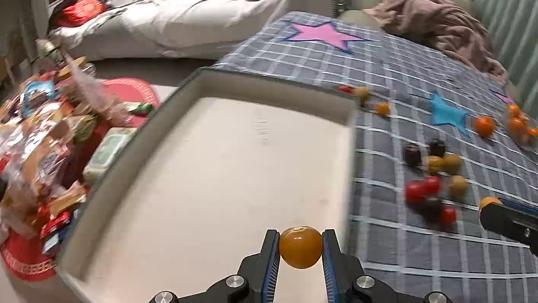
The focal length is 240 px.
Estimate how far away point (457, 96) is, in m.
0.399
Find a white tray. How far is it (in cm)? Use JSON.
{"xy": [238, 157], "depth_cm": 22.8}
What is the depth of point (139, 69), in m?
1.249
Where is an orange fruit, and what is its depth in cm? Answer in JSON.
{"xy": [299, 243], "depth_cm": 11.1}
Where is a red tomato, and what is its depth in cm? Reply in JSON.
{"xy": [431, 184], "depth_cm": 22.2}
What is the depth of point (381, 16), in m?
0.799
